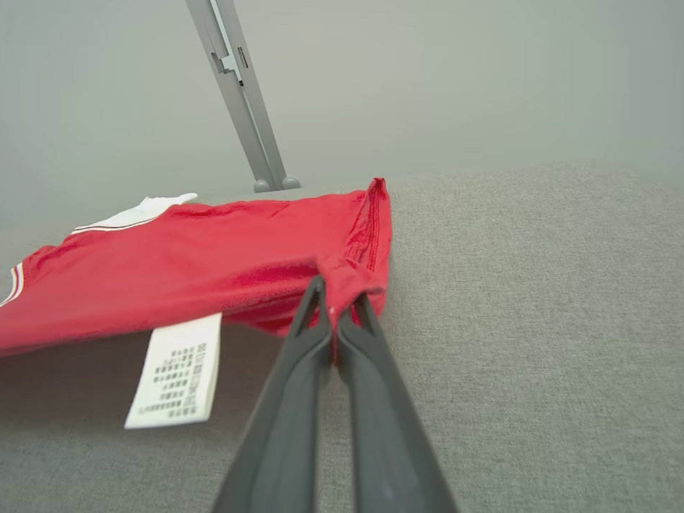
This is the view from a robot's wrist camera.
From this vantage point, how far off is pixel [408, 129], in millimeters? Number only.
692
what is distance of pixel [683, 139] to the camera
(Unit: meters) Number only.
0.648
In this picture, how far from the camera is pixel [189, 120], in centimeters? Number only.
72.5
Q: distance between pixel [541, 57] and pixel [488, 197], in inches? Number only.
15.7
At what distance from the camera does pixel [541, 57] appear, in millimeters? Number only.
592
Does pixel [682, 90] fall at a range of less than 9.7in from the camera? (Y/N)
N.
